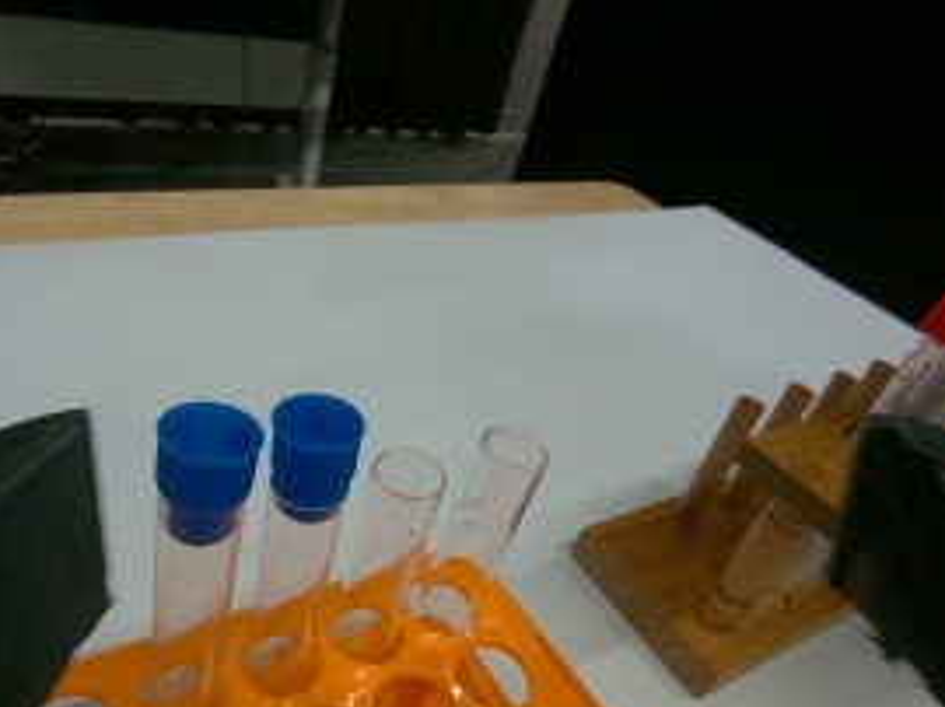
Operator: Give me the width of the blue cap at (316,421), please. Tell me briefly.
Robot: Probably around 14 millimetres.
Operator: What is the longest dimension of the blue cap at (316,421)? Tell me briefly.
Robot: It measures roughly 22 millimetres.
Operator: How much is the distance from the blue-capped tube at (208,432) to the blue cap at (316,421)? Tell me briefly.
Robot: It's about 22 millimetres.
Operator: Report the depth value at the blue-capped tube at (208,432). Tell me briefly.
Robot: About 120 millimetres.
